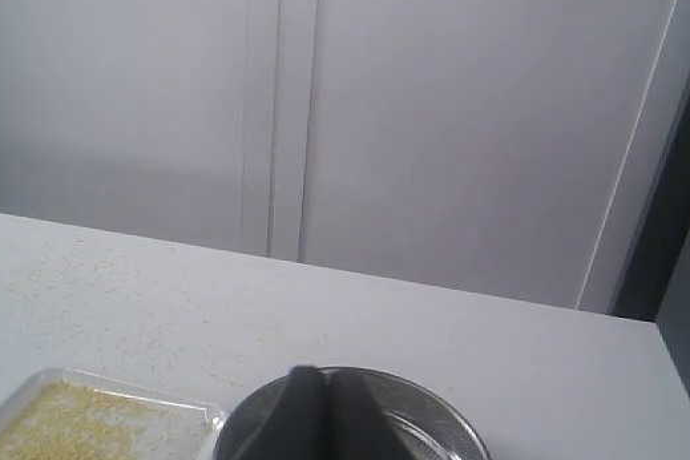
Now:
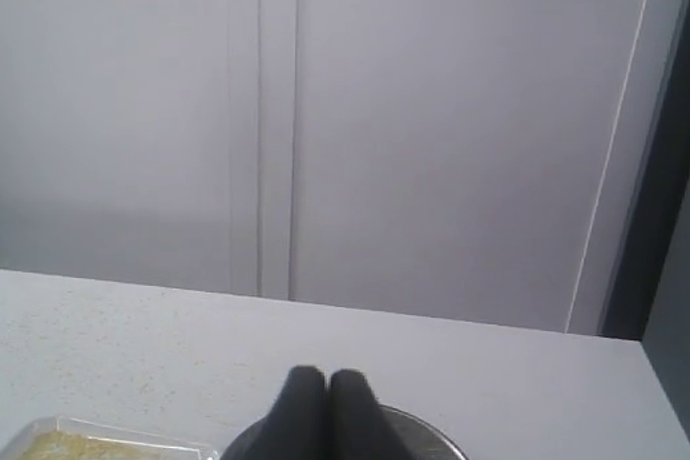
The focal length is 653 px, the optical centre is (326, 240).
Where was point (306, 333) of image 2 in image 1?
[316, 296]
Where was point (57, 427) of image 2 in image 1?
[64, 378]
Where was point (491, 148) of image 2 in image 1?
[514, 116]
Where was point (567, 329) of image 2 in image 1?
[578, 304]
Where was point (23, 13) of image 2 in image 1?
out of view
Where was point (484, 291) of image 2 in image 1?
[496, 263]
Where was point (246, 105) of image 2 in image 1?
[264, 59]
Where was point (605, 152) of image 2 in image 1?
[632, 127]
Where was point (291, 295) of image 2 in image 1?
[301, 256]
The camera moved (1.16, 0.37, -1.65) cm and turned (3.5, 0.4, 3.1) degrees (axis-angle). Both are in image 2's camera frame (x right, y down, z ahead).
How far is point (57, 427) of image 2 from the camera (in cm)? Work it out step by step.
Same point in image 1: (64, 378)
Lens distortion: small
Without the rotation = (64, 378) rotated by (-3.5, -0.4, -3.1) degrees = (64, 435)
Shift in y = 435 - 427 = 8 px, too small to triangulate
Depth ≈ 61.6 cm
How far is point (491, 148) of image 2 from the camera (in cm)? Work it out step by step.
Same point in image 1: (514, 116)
Lens distortion: small
Without the rotation = (514, 116) rotated by (-3.5, -0.4, -3.1) degrees = (501, 147)
Shift in x = 501 - 491 = 10 px
Pixels from centre = 501 - 326 = 175 px
Depth = (focal length * move right - pixels from centre * move ahead) / shift = (653 * 1.16 - 175 * (-1.65)) / 10 = (757.48 - (-288.75)) / 10 = 1046.23 / 10 = 104.6 cm
